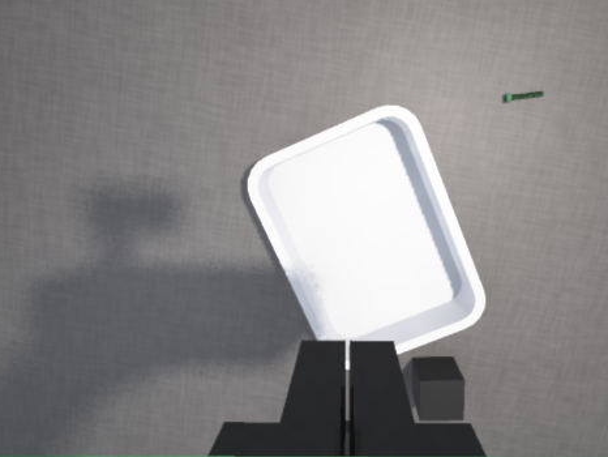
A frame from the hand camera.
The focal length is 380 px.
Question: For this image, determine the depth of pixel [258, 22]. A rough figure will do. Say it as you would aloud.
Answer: Thirty-two centimetres

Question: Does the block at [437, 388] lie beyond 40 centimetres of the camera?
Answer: Nope

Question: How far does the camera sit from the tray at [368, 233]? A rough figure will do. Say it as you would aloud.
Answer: Thirty-five centimetres

